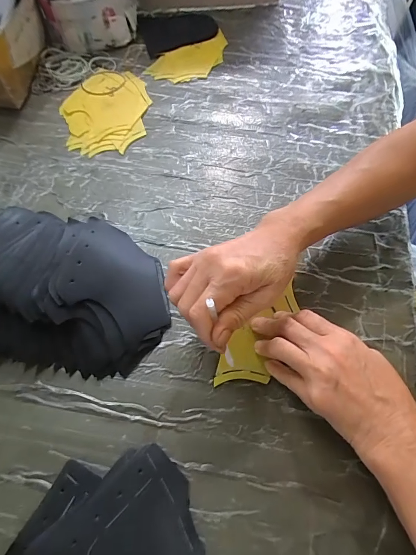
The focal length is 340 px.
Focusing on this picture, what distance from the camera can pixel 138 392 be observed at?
0.32 metres

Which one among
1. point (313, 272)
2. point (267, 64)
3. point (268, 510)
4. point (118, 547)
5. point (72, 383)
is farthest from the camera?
point (267, 64)

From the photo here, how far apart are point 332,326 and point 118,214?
27.1 cm

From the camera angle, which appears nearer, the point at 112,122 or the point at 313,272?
the point at 313,272

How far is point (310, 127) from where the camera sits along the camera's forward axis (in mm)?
471

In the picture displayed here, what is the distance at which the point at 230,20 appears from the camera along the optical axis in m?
0.57

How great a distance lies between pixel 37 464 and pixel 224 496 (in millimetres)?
162

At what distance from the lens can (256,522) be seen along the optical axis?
0.892 ft

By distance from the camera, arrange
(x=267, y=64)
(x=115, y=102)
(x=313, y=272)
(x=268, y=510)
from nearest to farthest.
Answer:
(x=268, y=510)
(x=313, y=272)
(x=115, y=102)
(x=267, y=64)

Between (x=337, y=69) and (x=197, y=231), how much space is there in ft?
1.19

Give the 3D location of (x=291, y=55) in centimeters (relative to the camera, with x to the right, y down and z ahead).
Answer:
(13.3, -35.3, 54.1)

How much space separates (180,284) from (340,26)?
0.57 metres

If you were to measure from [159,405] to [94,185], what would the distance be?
0.914ft

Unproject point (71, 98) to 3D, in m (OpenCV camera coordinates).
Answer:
(-0.192, -0.251, 0.475)

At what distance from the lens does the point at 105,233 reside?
364 millimetres

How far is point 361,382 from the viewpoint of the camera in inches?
10.18

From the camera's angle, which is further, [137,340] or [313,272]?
[313,272]

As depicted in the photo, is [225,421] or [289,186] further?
[289,186]

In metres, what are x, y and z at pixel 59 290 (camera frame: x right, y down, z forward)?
(-0.138, 0.012, 0.314)

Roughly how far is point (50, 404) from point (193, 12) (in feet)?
2.04

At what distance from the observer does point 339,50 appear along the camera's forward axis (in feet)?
1.78

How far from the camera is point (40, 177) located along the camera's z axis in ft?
1.41

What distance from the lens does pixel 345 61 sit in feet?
1.75
